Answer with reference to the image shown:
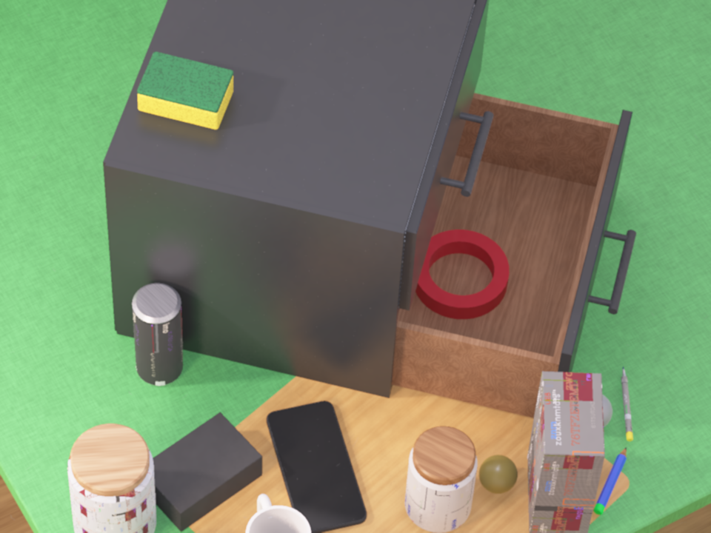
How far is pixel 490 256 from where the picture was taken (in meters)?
3.00

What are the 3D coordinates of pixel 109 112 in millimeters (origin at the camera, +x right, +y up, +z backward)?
(-298, 187, -3143)

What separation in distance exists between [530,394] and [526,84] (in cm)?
49.1

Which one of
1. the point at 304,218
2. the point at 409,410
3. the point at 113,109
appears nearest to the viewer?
the point at 304,218

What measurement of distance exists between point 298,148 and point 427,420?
0.38 m

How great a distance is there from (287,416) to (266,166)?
329 mm

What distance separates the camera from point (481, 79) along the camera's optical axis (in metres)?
3.19

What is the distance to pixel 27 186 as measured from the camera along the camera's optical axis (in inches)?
121.04

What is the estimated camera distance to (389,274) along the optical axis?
2.73 m

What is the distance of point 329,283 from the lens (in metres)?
2.77

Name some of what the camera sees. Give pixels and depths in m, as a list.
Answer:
- box (204,471): 2.808 m

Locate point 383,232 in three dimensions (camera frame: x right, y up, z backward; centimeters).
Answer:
(2.9, 3.5, -267.1)

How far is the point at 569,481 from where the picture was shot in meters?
2.73

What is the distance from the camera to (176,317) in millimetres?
2824

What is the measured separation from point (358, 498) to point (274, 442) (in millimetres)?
116

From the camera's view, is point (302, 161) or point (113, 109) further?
point (113, 109)

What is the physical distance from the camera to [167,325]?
9.255ft
